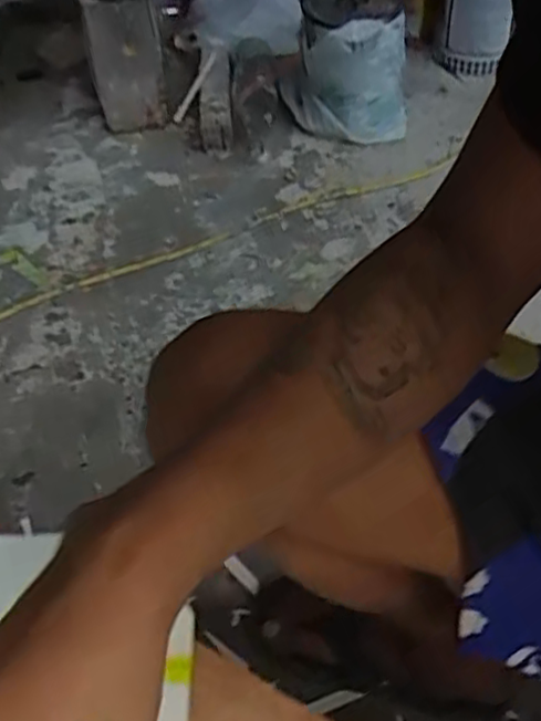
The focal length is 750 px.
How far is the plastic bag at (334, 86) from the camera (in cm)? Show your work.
Opposite edges: (364, 18), (364, 145)
Physical span ≈ 20.6 cm
Apparent span = 145 - 18 = 127 px
Distance from the camera = focal length × physical span / apparent span = 750 × 20.6 / 127 = 121.7 cm
